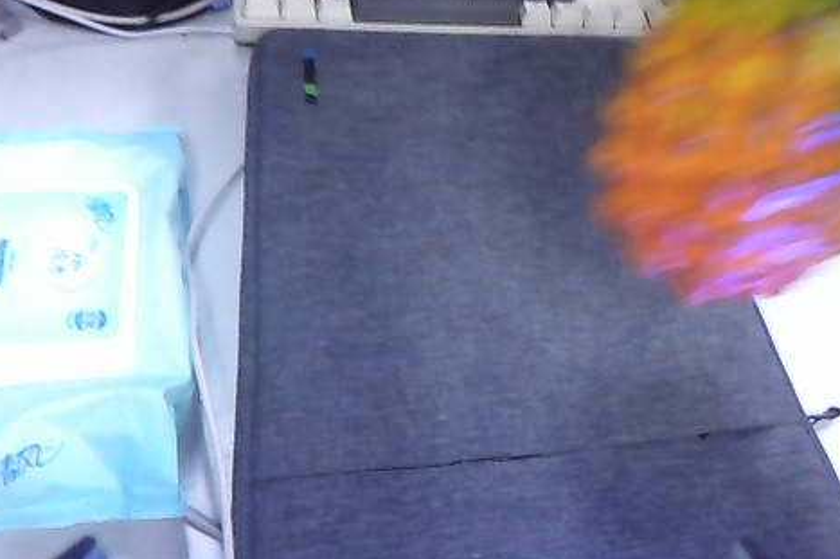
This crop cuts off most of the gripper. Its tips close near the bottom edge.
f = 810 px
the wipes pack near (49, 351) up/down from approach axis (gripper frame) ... down by 5.1 inches
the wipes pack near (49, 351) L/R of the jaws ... left
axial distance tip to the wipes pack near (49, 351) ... 8.0 inches
